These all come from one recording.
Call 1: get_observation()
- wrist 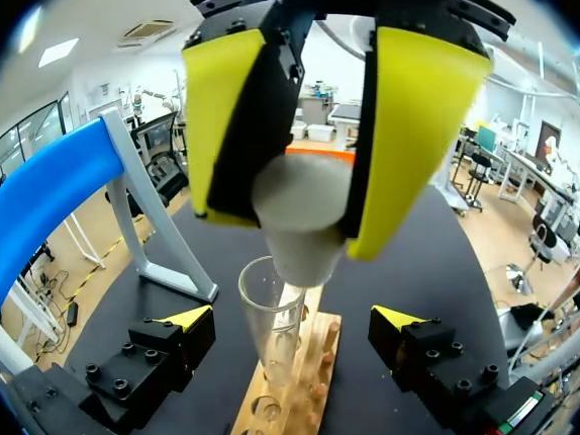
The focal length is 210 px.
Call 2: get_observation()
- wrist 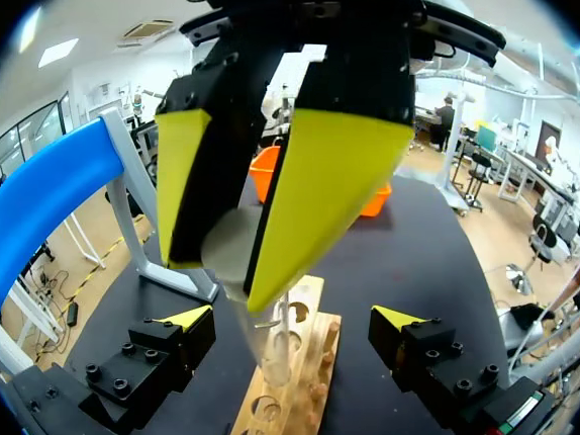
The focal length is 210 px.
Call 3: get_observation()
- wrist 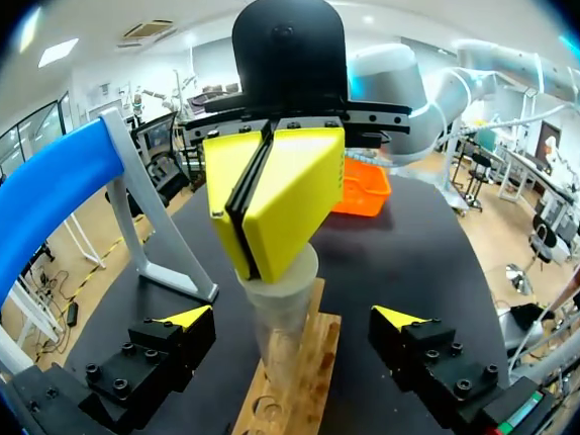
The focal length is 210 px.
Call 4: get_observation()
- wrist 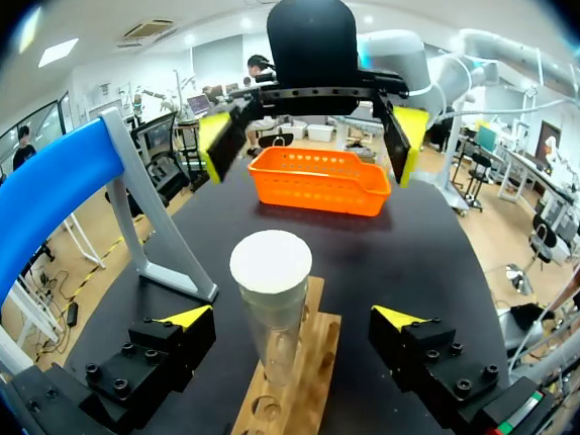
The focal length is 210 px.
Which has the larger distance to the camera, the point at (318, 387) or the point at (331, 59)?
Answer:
the point at (318, 387)
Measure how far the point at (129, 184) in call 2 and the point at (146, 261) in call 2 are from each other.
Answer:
about 18.3 cm
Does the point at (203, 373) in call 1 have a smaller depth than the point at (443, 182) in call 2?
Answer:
yes
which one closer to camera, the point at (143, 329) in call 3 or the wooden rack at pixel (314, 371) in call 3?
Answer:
the point at (143, 329) in call 3
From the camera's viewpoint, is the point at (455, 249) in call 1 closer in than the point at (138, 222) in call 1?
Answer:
yes
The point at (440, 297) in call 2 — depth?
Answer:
about 26.4 cm
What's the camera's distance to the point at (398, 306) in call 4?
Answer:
about 26.4 cm
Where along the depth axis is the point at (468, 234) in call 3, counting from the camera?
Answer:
about 151.8 cm
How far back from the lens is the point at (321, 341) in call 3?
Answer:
about 21.7 cm
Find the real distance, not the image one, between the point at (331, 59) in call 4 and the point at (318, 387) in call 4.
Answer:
about 29.7 cm
